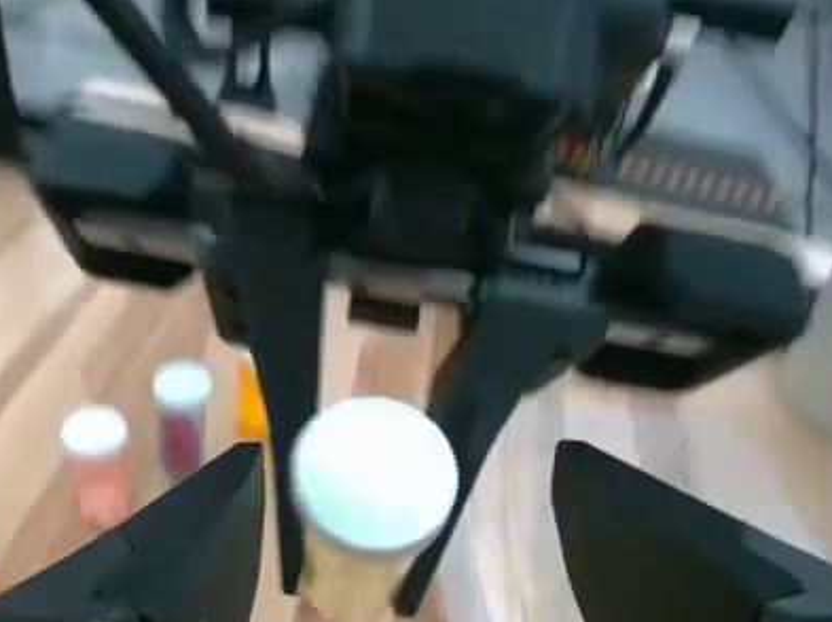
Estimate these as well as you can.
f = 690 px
- Of the bottle located at (94, 432) and the white cap located at (375, 470), is the white cap located at (375, 470) the one that isn't nearer the camera?
- No.
- If I want a cropped picture showing the bottle located at (94, 432) without the white cap located at (375, 470), should I cut from the right or left side?
- Right.
- Which side of the white cap located at (375, 470), right or left in the image, would need padding to protect it from a sideways knock against the bottle located at (94, 432)?
- Left.
- If depth keying removed only the more distant of the bottle located at (94, 432) and the white cap located at (375, 470), would the white cap located at (375, 470) stay in the picture?
- Yes.
